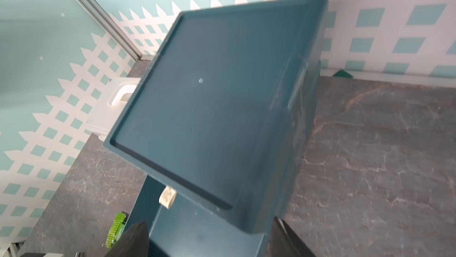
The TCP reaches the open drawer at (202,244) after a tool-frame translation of 0.2 inches left, 6.7 inches down and 4.4 inches forward.
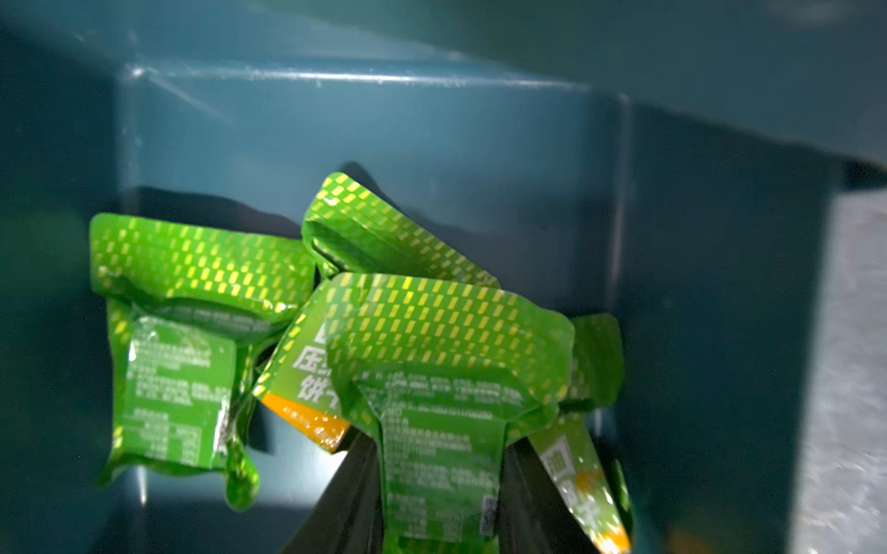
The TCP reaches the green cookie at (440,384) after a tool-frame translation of 0.0 inches right, 1.2 inches up and 0.3 inches back.
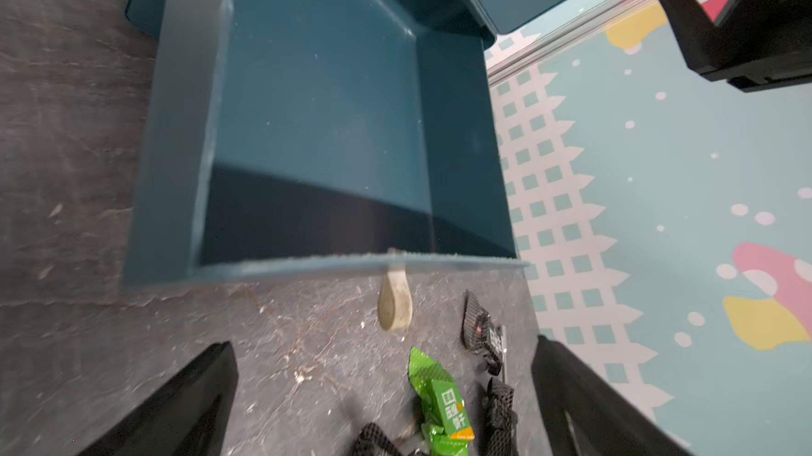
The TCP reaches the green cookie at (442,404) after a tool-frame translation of 2.0 inches right, 6.8 inches down and 3.5 inches forward.
